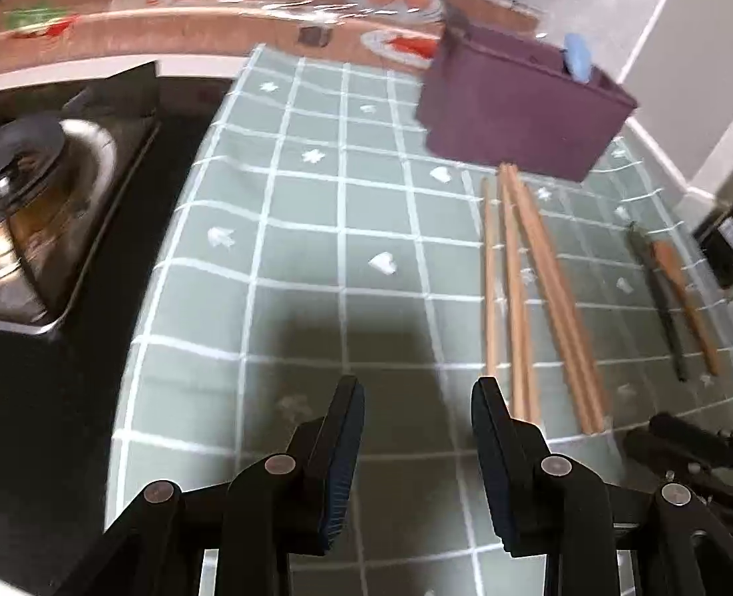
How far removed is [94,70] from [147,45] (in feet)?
0.224

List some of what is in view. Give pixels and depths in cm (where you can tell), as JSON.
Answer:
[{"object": "mat", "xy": [306, 255], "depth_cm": 23.7}, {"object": "burner", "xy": [6, 222]}, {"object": "chopsticks", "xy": [515, 284], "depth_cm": 25.5}, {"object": "box", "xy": [520, 108], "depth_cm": 29.0}]

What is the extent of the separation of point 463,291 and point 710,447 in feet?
0.578

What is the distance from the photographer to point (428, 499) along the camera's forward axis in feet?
0.545

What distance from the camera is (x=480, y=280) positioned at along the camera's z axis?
9.94 inches

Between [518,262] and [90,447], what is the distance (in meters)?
0.276

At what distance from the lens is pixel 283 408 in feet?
0.589

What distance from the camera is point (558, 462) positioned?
7.4 centimetres

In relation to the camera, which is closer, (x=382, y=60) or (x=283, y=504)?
(x=283, y=504)

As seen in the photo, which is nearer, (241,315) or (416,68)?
(241,315)

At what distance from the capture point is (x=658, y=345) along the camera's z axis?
249mm

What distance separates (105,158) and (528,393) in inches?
12.49

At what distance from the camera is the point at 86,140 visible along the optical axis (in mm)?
248

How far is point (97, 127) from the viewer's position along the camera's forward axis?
0.255 meters

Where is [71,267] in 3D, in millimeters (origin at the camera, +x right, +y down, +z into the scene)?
(-164, -14, 184)

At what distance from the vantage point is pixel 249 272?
21.8 cm

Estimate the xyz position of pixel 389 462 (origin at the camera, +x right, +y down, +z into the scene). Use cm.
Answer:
(0.9, 7.4, 17.4)

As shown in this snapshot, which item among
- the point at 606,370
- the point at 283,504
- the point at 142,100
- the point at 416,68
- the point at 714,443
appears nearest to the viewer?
the point at 283,504
